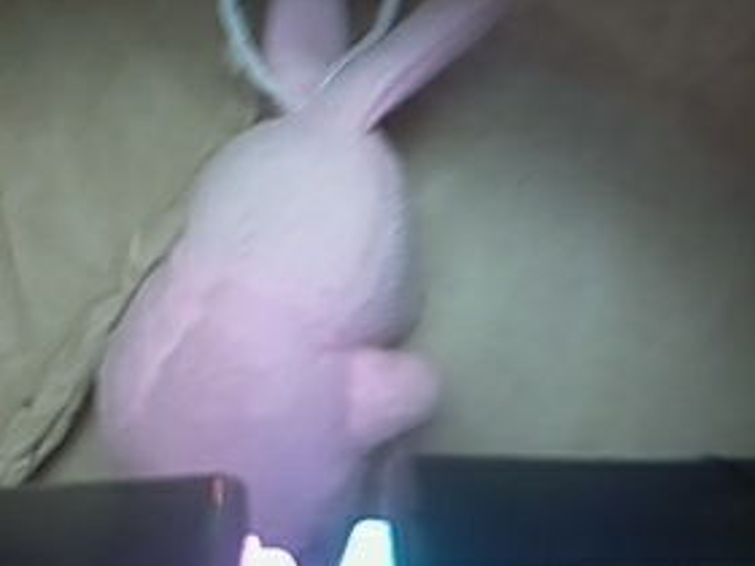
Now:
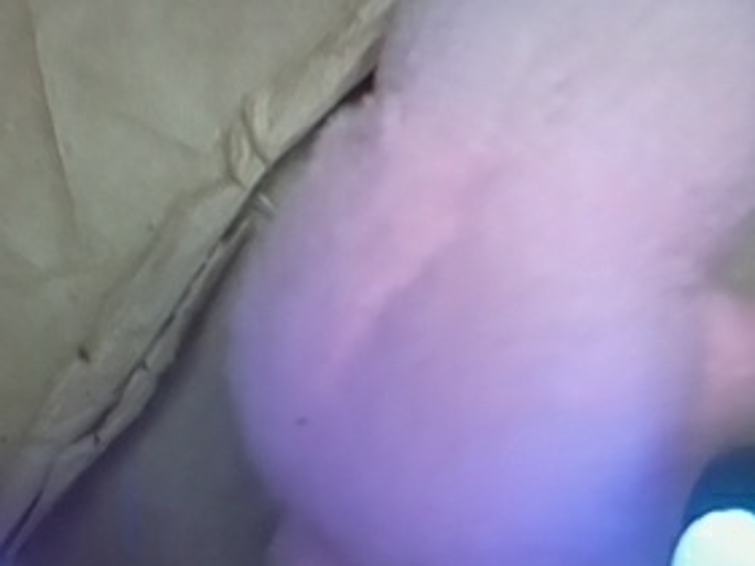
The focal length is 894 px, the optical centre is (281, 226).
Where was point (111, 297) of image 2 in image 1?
[50, 366]
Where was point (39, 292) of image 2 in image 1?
[5, 364]
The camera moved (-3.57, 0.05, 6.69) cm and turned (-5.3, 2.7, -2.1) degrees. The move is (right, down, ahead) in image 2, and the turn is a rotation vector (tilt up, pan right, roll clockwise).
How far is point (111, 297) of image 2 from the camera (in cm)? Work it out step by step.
In image 1: (50, 366)
Lens distortion: small
Corrected for the turn = (50, 366) rotated by (5.3, -2.7, 2.1) degrees = (3, 274)
Parallax in x = 3 - 111 = -108 px
Pixels from centre = 3 - 281 = -278 px
Depth = (focal length × move right - pixels from centre × move ahead) / parallax = (894 × (-3.57) - (-278) × 6.69) / (-108) = (-3191.58 - (-1859.82)) / (-108) = -1331.76 / (-108) = 12.3 cm
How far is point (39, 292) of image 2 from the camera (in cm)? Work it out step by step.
In image 1: (5, 364)
Lens distortion: small
Corrected for the turn = (5, 364) rotated by (5.3, -2.7, 2.1) degrees = (-42, 271)
Parallax in x = -42 - 39 = -81 px
Pixels from centre = -42 - 281 = -323 px
Depth = (focal length × move right - pixels from centre × move ahead) / parallax = (894 × (-3.57) - (-323) × 6.69) / (-81) = (-3191.58 - (-2160.87)) / (-81) = -1030.71 / (-81) = 12.7 cm
